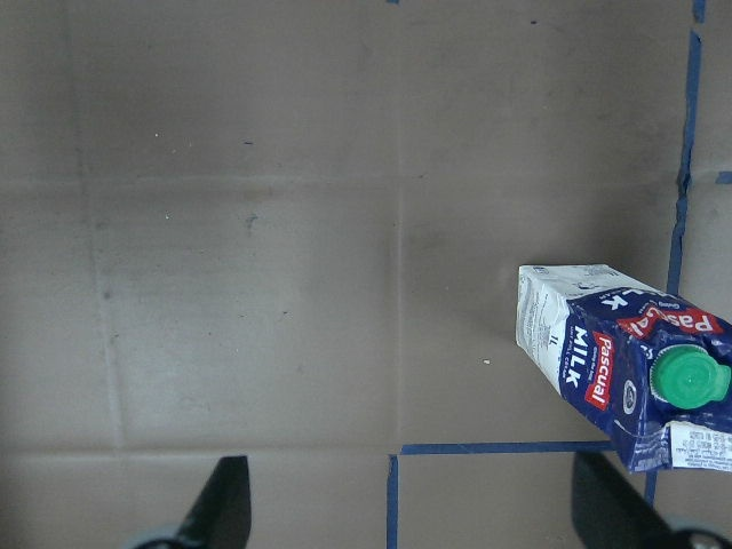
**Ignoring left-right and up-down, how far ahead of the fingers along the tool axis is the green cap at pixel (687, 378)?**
about 4.1 inches

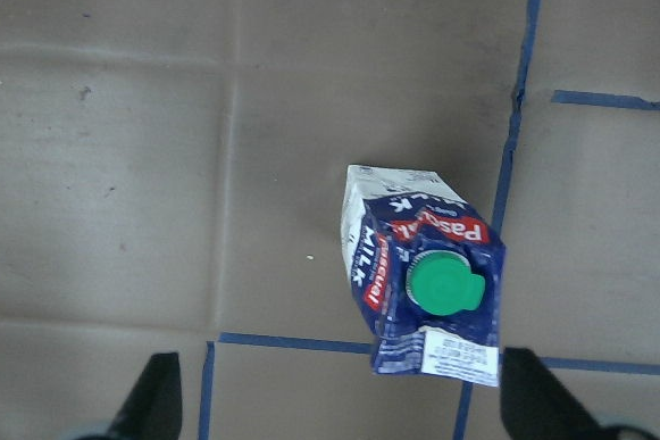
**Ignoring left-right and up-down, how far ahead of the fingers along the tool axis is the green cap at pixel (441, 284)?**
about 3.9 inches

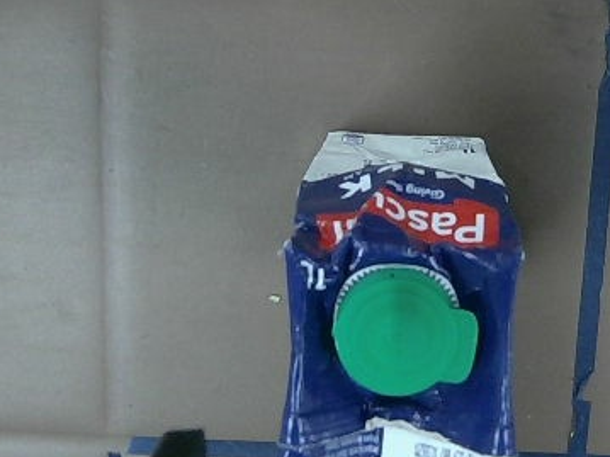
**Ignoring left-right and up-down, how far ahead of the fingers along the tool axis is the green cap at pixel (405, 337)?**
about 1.3 inches

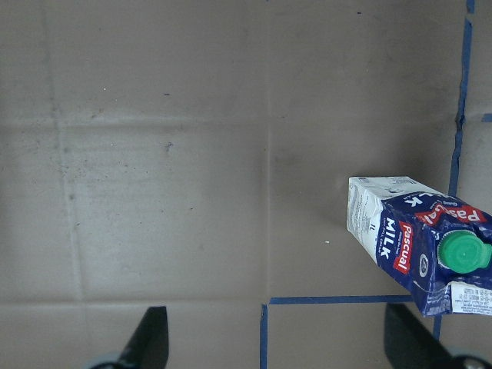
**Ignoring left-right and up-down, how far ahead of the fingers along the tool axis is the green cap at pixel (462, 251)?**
about 4.1 inches

